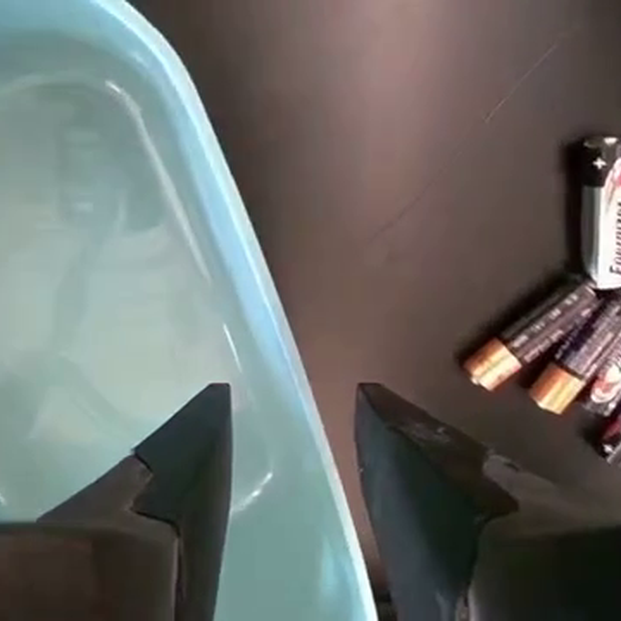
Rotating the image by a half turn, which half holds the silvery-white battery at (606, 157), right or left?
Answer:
Left.
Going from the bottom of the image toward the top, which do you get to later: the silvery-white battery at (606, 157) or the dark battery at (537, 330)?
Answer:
The silvery-white battery.
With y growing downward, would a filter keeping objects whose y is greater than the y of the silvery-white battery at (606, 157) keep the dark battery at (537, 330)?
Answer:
Yes.
